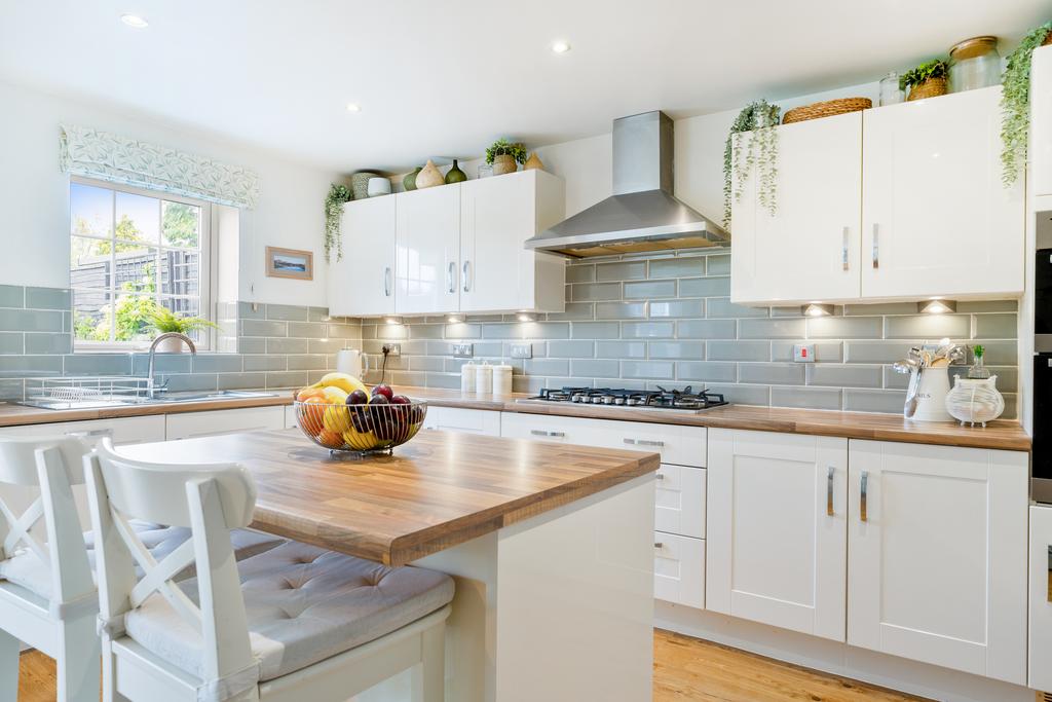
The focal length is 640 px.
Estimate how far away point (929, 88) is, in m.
2.477
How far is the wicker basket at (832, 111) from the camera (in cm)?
265.6
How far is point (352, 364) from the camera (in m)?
4.352
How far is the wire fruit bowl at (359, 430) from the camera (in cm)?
150.0
